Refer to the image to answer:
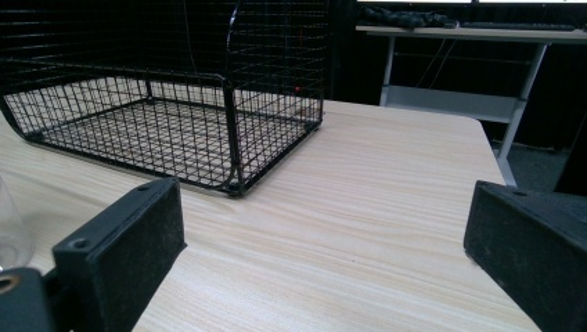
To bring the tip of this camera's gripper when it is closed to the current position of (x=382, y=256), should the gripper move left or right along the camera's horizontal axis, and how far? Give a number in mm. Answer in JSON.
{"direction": "right", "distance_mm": 52}

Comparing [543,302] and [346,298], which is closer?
[543,302]

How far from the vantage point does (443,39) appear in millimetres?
1730

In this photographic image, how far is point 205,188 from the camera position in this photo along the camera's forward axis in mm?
262

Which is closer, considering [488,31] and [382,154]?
[382,154]

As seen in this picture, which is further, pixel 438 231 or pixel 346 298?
pixel 438 231

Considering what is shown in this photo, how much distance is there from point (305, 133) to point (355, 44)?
63.17 inches

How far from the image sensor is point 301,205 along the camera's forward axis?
0.843ft

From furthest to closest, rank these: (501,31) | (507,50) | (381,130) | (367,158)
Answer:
(507,50), (501,31), (381,130), (367,158)

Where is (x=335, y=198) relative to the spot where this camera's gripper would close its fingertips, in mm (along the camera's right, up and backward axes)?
(29, -22, -154)

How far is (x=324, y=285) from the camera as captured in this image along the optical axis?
0.182 m

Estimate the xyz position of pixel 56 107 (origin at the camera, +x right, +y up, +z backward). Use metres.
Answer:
(-0.397, 0.098, -0.500)

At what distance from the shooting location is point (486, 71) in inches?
67.58

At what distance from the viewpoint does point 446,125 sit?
1.430ft

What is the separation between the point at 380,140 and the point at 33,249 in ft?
1.154

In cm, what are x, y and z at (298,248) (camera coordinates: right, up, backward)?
(0.4, -5.8, -21.1)

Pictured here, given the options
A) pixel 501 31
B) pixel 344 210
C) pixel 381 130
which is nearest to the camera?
pixel 344 210

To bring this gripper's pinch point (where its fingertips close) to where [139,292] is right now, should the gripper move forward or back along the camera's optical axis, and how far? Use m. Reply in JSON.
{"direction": "back", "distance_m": 0.042}

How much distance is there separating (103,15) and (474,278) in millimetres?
1658

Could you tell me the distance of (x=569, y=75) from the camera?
5.494 ft

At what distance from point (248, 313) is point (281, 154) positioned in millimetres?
182

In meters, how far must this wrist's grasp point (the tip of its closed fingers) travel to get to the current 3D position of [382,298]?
0.104

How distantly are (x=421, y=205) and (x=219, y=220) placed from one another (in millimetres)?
170

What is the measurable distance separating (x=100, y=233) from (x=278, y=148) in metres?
0.291

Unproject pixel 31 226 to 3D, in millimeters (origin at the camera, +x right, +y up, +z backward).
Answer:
(-201, -46, -229)

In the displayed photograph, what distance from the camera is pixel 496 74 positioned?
170.7cm

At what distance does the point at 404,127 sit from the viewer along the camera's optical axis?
1.398 ft
